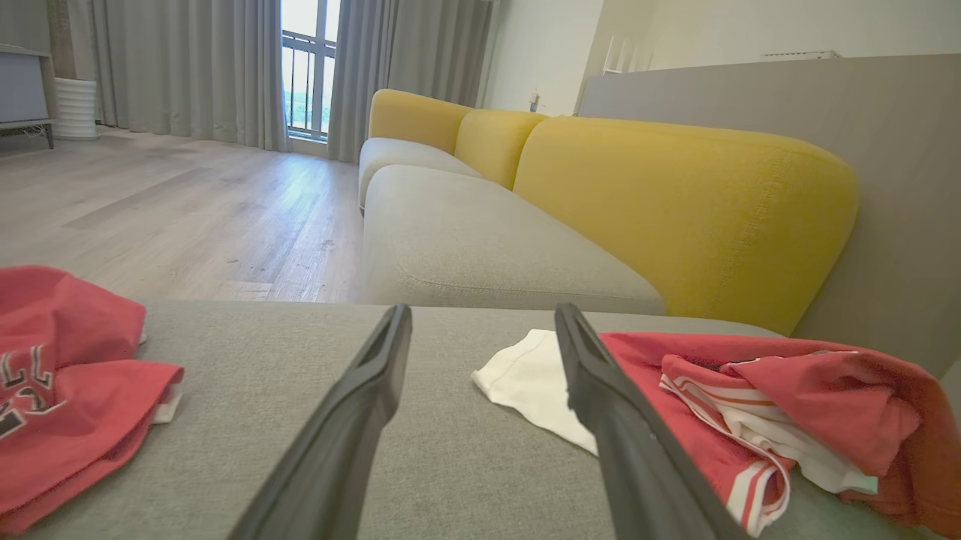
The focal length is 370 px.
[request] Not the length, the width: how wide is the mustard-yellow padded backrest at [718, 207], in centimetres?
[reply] It's about 41.3 centimetres across.
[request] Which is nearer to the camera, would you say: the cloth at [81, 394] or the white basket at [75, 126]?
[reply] The cloth sits closer.
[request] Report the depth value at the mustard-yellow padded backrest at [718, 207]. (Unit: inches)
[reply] About 27.4 inches from the camera.
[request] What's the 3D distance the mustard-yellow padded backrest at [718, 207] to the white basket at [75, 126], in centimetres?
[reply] That's roughly 338.3 centimetres.
